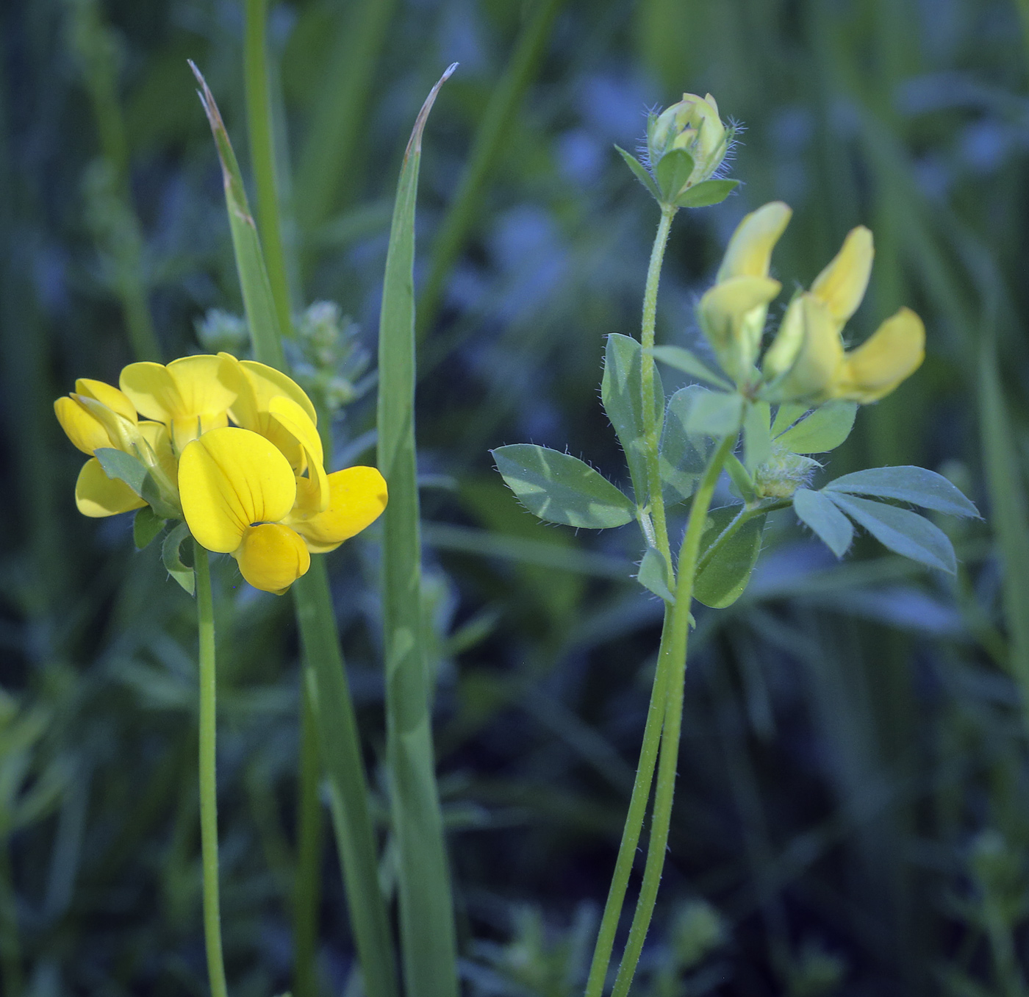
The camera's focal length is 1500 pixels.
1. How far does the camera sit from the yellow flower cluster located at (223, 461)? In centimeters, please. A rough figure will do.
12 centimeters.
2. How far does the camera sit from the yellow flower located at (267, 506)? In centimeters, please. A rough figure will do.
13 centimeters.
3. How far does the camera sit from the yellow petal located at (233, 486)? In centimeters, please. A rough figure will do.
12 centimeters.
